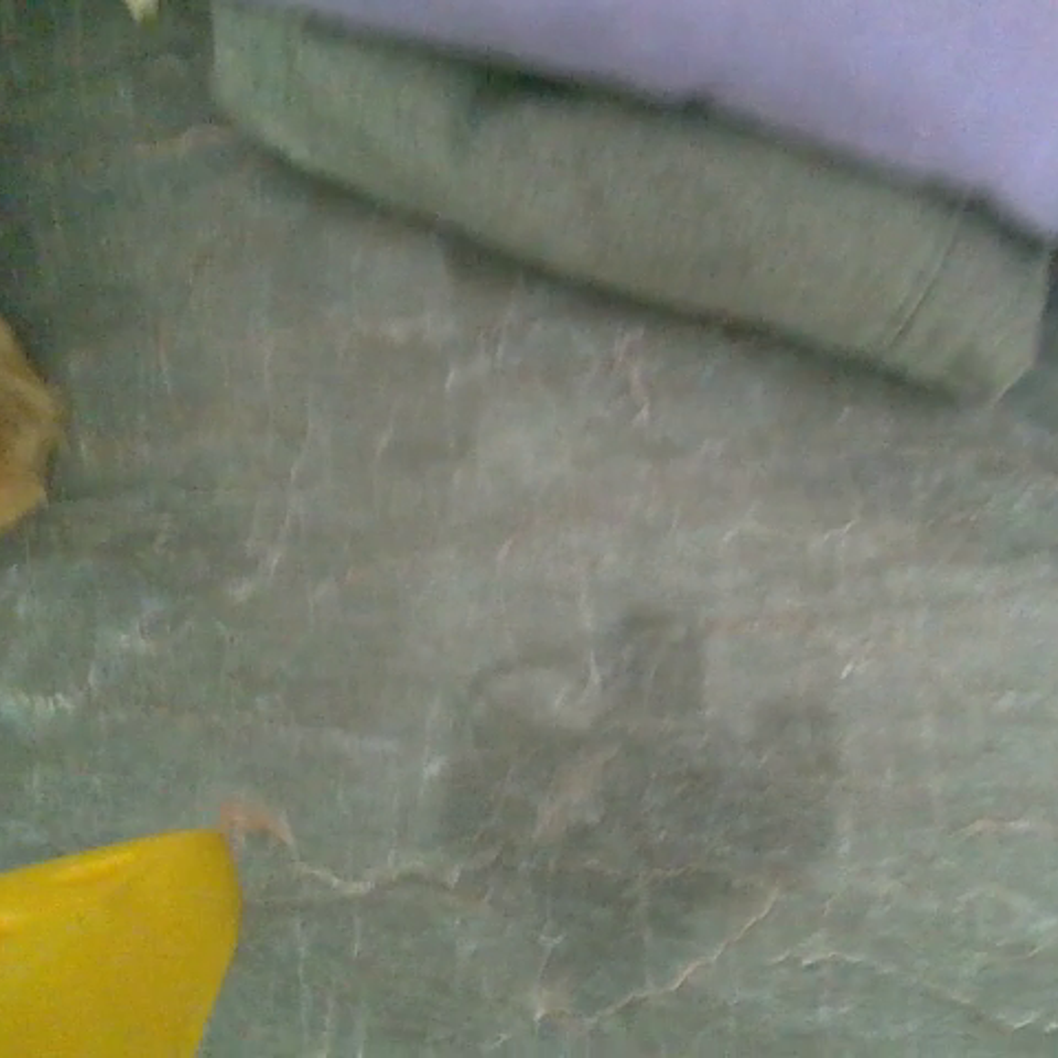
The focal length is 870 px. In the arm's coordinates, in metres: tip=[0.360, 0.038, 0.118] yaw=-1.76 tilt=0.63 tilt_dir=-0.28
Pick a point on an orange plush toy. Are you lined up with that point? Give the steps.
Orange plush toy: pixel (7, 408)
Spot straight below the gripper: (638, 761)
Error right in the picture ≈ -0.141 m
Error up in the picture ≈ 0.080 m
Picture right, in the arm's axes = (cos(yaw), sin(yaw)) = (cos(-1.76), sin(-1.76)) = (-0.188, -0.982)
Picture up, in the arm's axes = (-sin(yaw), cos(yaw)) = (0.982, -0.188)
Move = error right × picture right + error up × picture up = -0.141 × (-0.188, -0.982) + 0.080 × (0.982, -0.188) = (0.105, 0.123) m
Goal = tip + move = (0.360, 0.038) + (0.105, 0.123) = (0.465, 0.161) m
Length of the move = √(0.105² + 0.123²) = 0.162 m
Lined up (within 0.02 m)? 0.162 ≥ 0.02, so no
